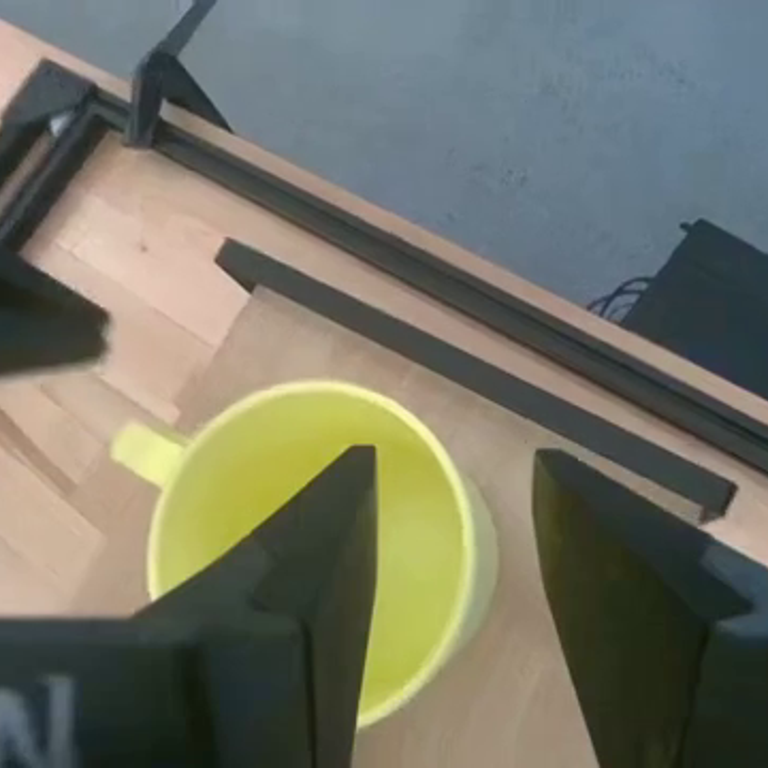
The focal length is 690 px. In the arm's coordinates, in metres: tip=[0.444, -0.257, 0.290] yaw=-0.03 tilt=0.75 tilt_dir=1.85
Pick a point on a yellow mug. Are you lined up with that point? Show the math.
Yellow mug: pixel (259, 451)
Where the gripper would land if lowered vertically: (554, 591)
Gap right in the picture ≈ -0.071 m
Gap up in the picture ≈ 0.030 m
Picture right, in the arm's axes = (cos(yaw), sin(yaw)) = (cos(-0.03), sin(-0.03)) = (1.000, -0.030)
Picture up, in the arm's axes = (-sin(yaw), cos(yaw)) = (0.030, 1.000)
Move = gap right × picture right + gap up × picture up = -0.071 × (1.000, -0.030) + 0.030 × (0.030, 1.000) = (-0.070, 0.032) m
Goal = tip + move = (0.444, -0.257) + (-0.070, 0.032) = (0.374, -0.225) m
Length of the move = √((-0.070)² + 0.032²) = 0.077 m
Lined up (within 0.02 m)? 0.077 ≥ 0.02, so no
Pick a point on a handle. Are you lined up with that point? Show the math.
Handle: pixel (146, 444)
Where the gripper would land if lowered vertically: (554, 591)
Gap right in the picture ≈ -0.103 m
Gap up in the picture ≈ 0.032 m
Picture right, in the arm's axes = (cos(yaw), sin(yaw)) = (cos(-0.03), sin(-0.03)) = (1.000, -0.030)
Picture up, in the arm's axes = (-sin(yaw), cos(yaw)) = (0.030, 1.000)
Move = gap right × picture right + gap up × picture up = -0.103 × (1.000, -0.030) + 0.032 × (0.030, 1.000) = (-0.102, 0.035) m
Goal = tip + move = (0.444, -0.257) + (-0.102, 0.035) = (0.342, -0.222) m
Length of the move = √((-0.102)² + 0.035²) = 0.108 m
Lined up (within 0.02 m)? 0.108 ≥ 0.02, so no
